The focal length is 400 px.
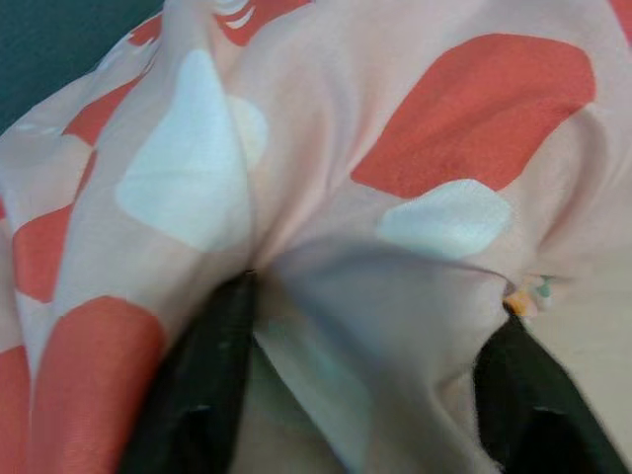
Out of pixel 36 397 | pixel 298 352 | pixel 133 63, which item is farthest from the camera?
pixel 133 63

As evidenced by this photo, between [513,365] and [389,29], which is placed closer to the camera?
[513,365]

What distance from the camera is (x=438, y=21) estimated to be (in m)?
0.096

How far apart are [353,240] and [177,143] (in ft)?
0.137

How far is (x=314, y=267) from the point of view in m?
0.092

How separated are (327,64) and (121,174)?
5.2 cm

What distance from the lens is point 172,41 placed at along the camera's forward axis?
0.095 meters

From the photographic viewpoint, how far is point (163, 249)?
0.077 m

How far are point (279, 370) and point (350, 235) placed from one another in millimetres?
36

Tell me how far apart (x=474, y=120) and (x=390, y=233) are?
29 mm

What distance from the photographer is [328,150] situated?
93mm

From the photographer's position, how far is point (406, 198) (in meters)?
0.080

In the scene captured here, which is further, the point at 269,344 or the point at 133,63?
the point at 133,63

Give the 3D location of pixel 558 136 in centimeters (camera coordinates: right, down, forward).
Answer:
(4.9, -1.9, 8.1)

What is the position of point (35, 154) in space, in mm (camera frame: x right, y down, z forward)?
(-79, -22, 114)

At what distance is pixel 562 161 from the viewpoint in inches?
3.21

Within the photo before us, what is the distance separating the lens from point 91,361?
66 millimetres

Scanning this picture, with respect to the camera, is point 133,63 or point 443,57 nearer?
point 443,57

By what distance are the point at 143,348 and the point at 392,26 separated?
0.292ft

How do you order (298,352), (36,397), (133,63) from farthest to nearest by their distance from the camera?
(133,63) > (298,352) > (36,397)

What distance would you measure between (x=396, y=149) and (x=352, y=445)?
0.062m

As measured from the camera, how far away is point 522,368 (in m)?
0.071

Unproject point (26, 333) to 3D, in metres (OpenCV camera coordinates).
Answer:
(-0.062, 0.022, 0.087)
